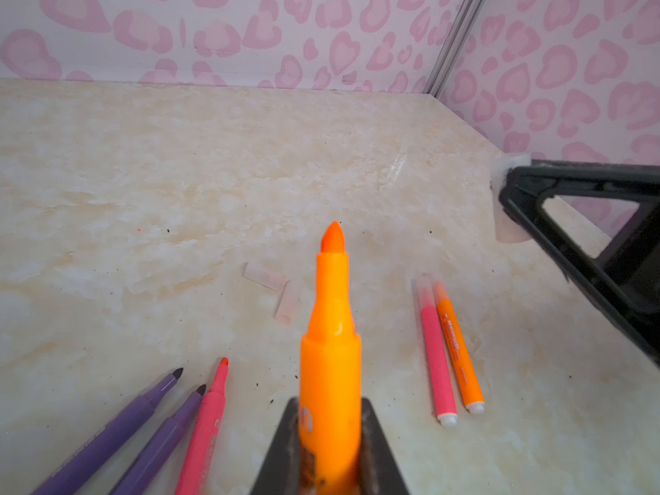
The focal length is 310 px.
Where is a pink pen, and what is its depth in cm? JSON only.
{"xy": [445, 399], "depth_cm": 25.1}
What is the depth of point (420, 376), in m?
0.270
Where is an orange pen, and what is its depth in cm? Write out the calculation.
Position in the image: (330, 341)
Opposite edges: (300, 368), (360, 369)
Apparent span = sqrt((360 - 300)^2 + (369 - 368)^2) = 60 px
Physical span ≈ 1.4 cm
Distance = focal length * physical span / apparent span = 310 * 1.4 / 60 = 7.2 cm
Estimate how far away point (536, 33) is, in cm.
62.0
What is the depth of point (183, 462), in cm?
18.9
